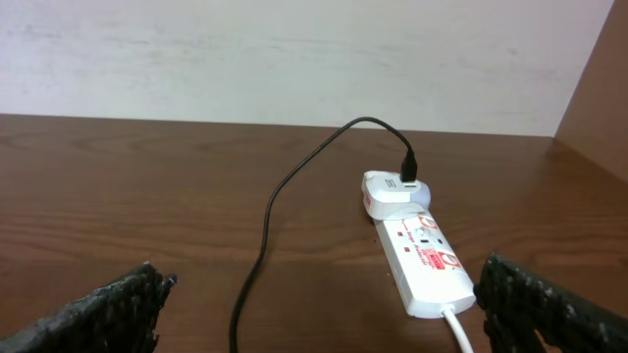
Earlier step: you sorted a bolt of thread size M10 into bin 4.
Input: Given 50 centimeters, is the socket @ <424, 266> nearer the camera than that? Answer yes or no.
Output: yes
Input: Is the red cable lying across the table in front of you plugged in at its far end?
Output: The cable is black; yes, it's plugged in.
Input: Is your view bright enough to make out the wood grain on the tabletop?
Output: Yes, the lighting is good enough for the wood grain to be seen.
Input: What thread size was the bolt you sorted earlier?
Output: M10
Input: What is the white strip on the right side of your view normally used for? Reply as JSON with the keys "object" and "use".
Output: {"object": "power strip", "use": "supplying mains power to several plugged-in devices"}
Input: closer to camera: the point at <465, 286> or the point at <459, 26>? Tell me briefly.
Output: The point at <465, 286> is nearer the lens.
